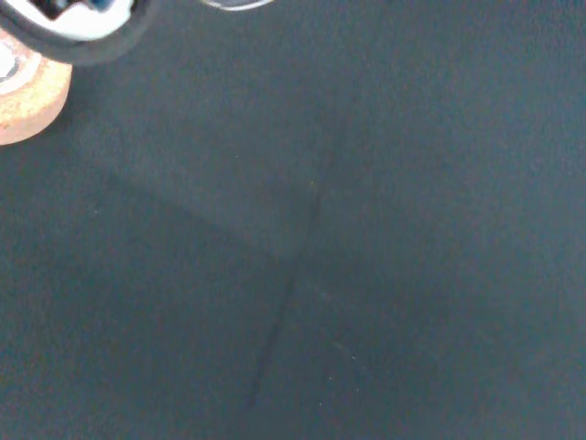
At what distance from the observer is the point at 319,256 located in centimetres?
34.9

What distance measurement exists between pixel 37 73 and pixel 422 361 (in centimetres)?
28.0

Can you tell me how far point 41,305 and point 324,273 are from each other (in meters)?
0.16

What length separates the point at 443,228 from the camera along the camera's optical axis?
39.7 cm

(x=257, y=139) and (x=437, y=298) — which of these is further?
(x=437, y=298)

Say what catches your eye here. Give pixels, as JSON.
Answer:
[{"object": "cork ring", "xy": [27, 104]}]

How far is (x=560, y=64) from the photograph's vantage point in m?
0.49

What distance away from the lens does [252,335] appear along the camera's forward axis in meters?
0.32

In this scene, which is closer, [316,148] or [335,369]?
[335,369]

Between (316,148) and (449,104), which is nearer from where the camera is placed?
(316,148)

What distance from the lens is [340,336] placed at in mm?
345

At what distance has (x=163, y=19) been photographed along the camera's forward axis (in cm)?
33.3

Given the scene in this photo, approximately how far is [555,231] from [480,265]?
85 mm

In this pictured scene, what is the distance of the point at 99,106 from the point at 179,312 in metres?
0.12

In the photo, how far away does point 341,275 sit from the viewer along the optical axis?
0.35 meters

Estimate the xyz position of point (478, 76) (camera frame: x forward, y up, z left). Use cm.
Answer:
(44.0, 11.3, -14.3)

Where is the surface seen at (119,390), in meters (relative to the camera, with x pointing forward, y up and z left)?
(0.284, -0.086, 0.089)

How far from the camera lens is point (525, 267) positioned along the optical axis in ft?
1.39
